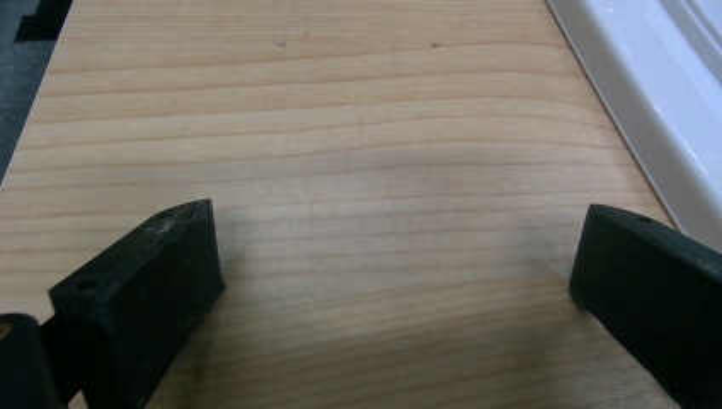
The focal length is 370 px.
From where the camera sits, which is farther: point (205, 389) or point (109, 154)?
point (109, 154)

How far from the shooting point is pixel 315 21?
13.6 cm

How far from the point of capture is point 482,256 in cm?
9.9

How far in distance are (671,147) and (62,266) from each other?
0.559ft

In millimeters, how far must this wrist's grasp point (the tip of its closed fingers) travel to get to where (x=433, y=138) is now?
30

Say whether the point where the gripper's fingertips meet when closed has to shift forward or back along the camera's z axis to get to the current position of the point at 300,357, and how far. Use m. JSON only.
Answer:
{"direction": "back", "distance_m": 0.025}

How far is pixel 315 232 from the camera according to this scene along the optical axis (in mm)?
101

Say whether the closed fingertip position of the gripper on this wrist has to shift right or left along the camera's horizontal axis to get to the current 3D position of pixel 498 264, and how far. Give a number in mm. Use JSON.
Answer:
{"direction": "right", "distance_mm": 26}

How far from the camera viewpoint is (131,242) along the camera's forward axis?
6.4cm

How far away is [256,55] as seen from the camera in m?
0.129

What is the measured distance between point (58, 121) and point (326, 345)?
0.110 m

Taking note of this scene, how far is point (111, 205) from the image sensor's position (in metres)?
0.104

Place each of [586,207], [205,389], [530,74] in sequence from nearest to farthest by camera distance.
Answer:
[205,389] < [586,207] < [530,74]

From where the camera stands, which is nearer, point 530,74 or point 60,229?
point 60,229

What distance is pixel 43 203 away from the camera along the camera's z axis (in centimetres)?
10.4

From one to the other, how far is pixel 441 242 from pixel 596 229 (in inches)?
1.43

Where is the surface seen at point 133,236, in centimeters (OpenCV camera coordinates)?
(-4.1, 0.6, 6.7)

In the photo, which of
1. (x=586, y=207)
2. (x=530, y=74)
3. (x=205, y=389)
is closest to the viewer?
(x=205, y=389)

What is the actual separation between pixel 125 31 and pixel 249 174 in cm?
8.0

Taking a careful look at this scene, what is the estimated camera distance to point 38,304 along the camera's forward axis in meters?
0.093

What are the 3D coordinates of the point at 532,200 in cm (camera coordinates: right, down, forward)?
(5.0, -0.1, 10.6)

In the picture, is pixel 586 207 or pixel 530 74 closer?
pixel 586 207

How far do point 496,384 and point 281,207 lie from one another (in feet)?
0.231

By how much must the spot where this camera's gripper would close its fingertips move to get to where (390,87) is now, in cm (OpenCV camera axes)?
(0.0, -4.5, 1.1)

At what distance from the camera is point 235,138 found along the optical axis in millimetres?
114

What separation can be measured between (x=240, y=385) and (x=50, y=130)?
0.100 metres

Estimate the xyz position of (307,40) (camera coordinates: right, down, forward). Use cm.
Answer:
(-1.9, -5.9, 13.2)
